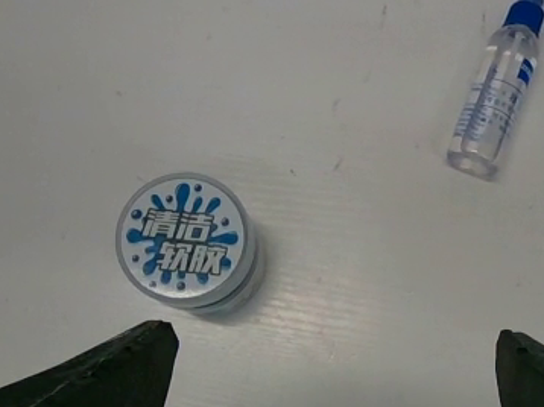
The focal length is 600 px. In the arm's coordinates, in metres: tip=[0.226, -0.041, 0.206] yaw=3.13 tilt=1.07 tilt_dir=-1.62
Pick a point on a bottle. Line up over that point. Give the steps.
Bottle: at (499, 85)
Spot straight below the gripper: (323, 364)
Error right in the image ≈ 0.098 m
Error up in the image ≈ 0.158 m
Image right, in the arm's axes = (cos(yaw), sin(yaw)) = (cos(3.13), sin(3.13)) = (-1.000, 0.012)
Image up, in the arm's axes = (-sin(yaw), cos(yaw)) = (-0.012, -1.000)
Move = error right · image right + error up · image up = 0.098 · (-1.000, 0.012) + 0.158 · (-0.012, -1.000) = (-0.100, -0.157) m
Target = tip + move = (0.226, -0.041) + (-0.100, -0.157) = (0.126, -0.198) m
Distance to move = √((-0.100)² + (-0.157)²) = 0.186 m
Lined up before moving (within 0.02 m)? 0.186 ≥ 0.02, so no
